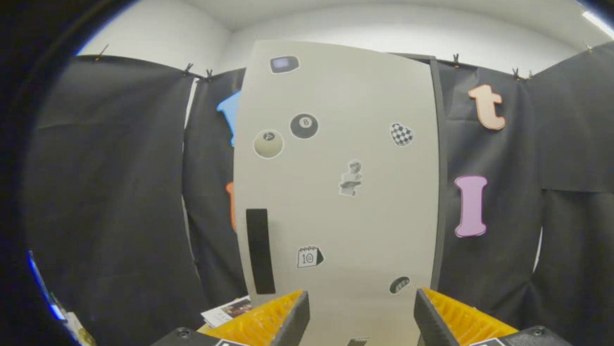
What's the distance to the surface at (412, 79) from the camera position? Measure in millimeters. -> 399 millimeters.
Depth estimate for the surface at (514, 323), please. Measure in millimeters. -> 630 millimeters.
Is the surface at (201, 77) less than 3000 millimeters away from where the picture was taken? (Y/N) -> Y.
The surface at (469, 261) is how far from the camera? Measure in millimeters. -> 807 millimeters.
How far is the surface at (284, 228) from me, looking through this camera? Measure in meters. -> 0.333 meters.
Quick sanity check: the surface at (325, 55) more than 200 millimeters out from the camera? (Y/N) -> Y.
